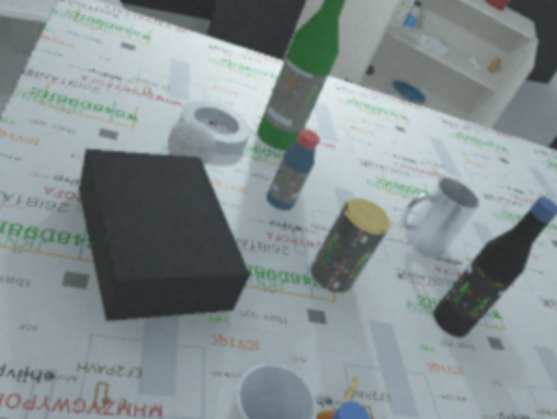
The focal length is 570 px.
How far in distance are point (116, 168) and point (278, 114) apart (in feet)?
1.11

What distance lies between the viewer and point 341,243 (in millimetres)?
716

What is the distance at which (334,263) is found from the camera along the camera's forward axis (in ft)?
2.41

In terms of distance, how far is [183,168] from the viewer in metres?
0.75

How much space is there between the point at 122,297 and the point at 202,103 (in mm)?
462

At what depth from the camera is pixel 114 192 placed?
0.67 meters

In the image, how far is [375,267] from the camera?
33.07 inches

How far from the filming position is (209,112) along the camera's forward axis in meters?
0.98

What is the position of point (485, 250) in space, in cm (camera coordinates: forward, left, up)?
(72.2, -27.1, -5.3)

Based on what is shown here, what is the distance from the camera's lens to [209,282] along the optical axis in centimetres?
62.6

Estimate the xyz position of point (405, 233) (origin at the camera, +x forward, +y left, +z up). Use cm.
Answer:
(93.5, -21.3, -4.0)

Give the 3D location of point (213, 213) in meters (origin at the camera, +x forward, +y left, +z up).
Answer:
(0.700, 0.077, -0.005)

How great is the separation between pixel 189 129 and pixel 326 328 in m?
0.34

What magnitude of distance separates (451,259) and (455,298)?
0.18 m

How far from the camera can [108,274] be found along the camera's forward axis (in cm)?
60.1

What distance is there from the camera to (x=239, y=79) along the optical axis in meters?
1.14
